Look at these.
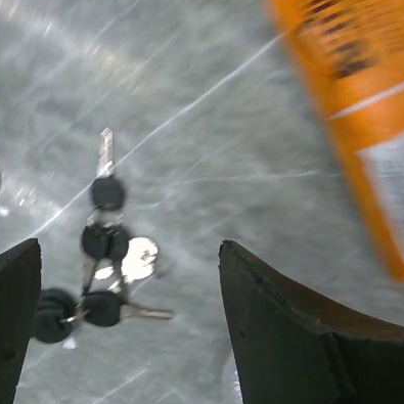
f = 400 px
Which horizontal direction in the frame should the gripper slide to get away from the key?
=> Right
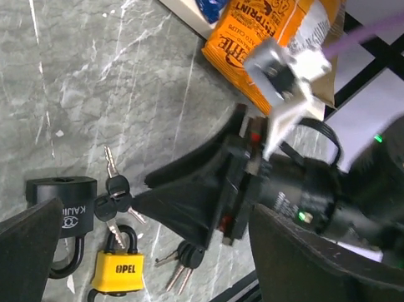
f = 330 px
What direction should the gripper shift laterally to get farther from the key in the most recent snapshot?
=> Right
